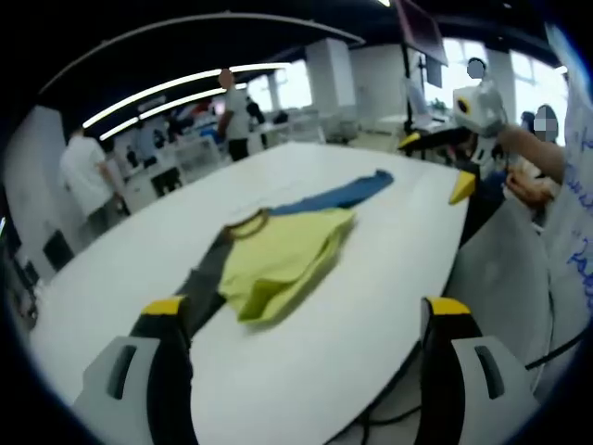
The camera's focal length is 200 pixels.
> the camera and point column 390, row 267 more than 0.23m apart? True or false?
True.
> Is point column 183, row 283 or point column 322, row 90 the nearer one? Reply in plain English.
It looks like point column 183, row 283 is nearer.
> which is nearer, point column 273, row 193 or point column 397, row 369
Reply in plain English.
Point column 397, row 369 is closest.
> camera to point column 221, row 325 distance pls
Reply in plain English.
That's 0.273m.
